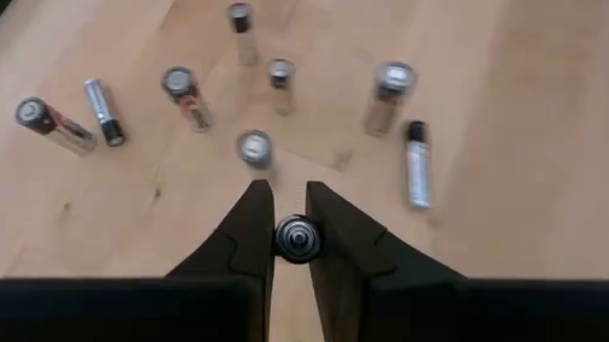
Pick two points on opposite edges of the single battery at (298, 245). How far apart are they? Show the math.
Real size: about 1.0 cm
Endpoints: (298, 214), (298, 263)
Size in pixels = 263 - 214 = 49 px
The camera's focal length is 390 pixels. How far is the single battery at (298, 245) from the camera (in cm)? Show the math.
Distance = focal length * real size / size in pixels = 390 * 1.0 / 49 = 8.0 cm
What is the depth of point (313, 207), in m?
0.09
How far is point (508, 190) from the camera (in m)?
0.18
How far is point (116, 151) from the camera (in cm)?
21.6
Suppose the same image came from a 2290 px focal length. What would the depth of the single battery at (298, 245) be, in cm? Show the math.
Distance = focal length * real size / size in pixels = 2290 * 1.0 / 49 = 46.7 cm
